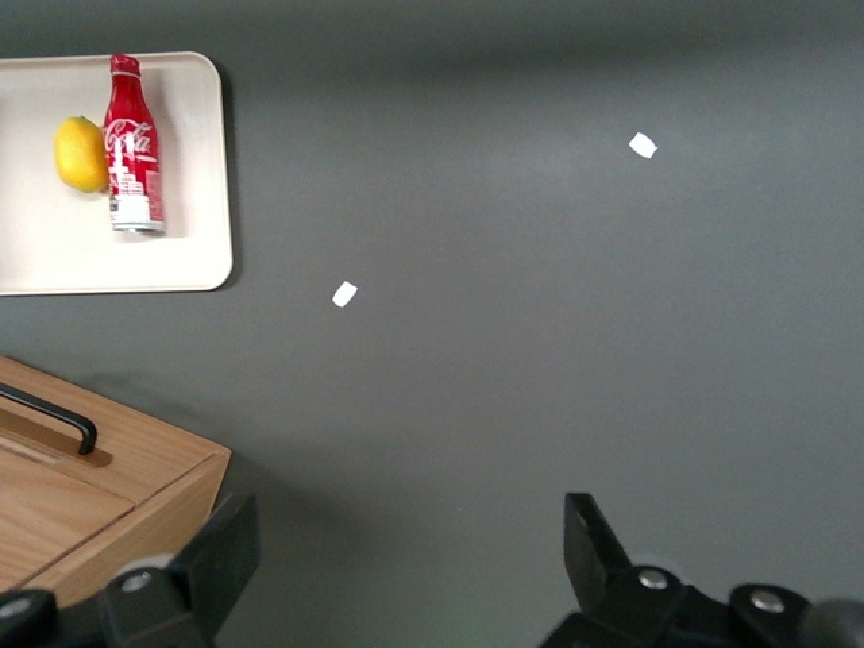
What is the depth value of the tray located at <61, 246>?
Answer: 613 mm
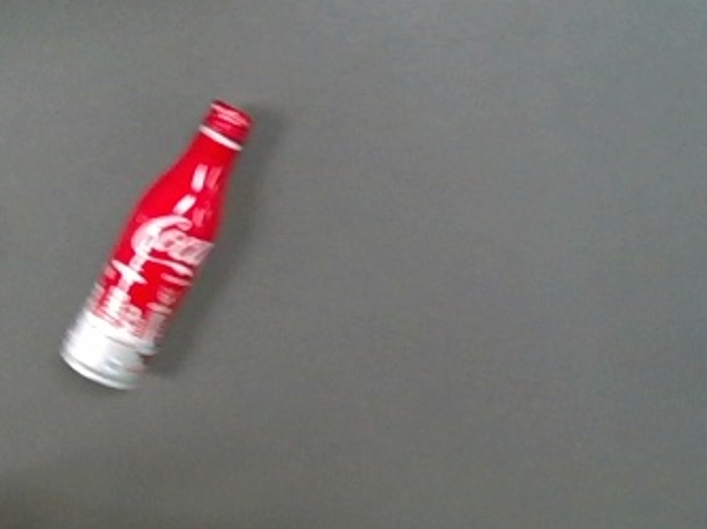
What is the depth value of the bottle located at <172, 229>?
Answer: 483 mm
